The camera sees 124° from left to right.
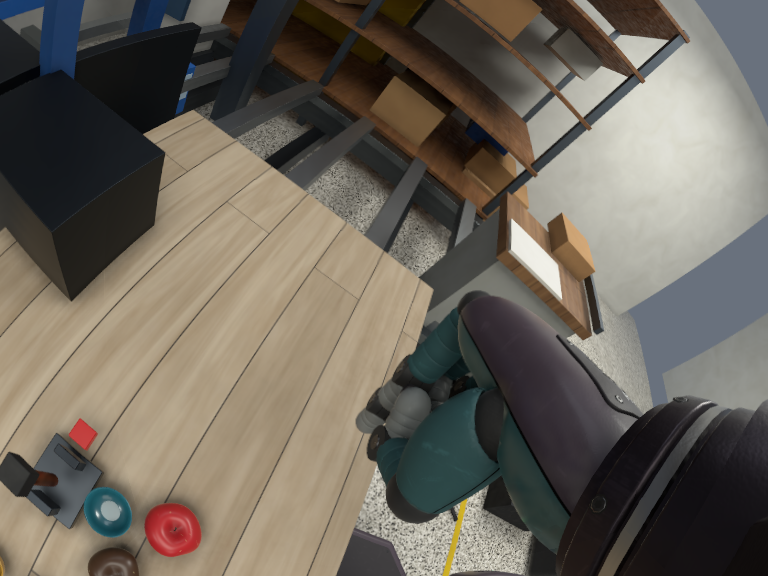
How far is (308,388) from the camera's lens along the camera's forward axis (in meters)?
0.697

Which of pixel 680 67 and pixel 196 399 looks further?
pixel 680 67

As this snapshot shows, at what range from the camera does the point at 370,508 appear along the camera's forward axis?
132.8 cm

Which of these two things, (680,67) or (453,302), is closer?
(453,302)

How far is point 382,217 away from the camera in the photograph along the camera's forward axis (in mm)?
1705

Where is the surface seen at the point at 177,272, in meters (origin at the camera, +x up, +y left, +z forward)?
(0.032, 0.426, 0.650)

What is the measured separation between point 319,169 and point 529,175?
143.1 centimetres

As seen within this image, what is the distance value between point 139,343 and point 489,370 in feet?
2.134

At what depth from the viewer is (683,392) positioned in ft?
14.658

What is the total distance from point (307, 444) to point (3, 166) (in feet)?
2.464

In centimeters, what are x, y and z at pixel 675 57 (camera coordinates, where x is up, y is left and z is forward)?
(239.3, -302.7, 224.8)

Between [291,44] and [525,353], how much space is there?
10.138 feet

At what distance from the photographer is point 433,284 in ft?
5.540

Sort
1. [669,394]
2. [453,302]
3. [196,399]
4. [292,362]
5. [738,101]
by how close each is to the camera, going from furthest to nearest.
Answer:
[669,394], [738,101], [453,302], [292,362], [196,399]

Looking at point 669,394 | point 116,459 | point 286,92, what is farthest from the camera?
point 669,394

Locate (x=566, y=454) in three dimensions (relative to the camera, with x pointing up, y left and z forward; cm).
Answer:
(-3.6, -3.9, 6.4)

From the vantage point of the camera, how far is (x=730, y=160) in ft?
8.511

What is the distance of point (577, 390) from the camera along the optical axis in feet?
0.252

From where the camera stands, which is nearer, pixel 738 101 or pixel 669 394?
pixel 738 101

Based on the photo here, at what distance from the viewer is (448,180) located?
2.443 metres

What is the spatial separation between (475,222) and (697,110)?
124.61 inches

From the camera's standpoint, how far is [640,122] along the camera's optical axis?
9.448 ft

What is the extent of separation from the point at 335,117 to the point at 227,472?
7.387ft
